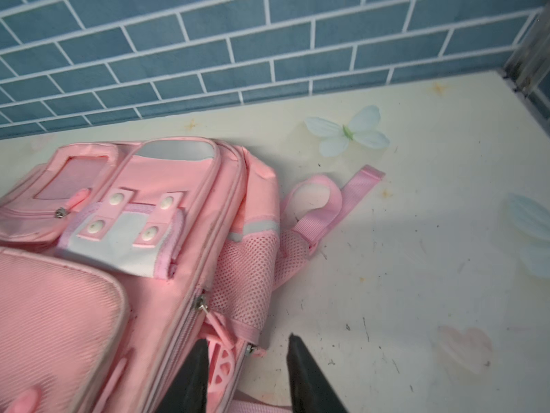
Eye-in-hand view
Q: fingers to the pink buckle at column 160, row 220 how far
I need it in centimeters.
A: About 14.7cm.
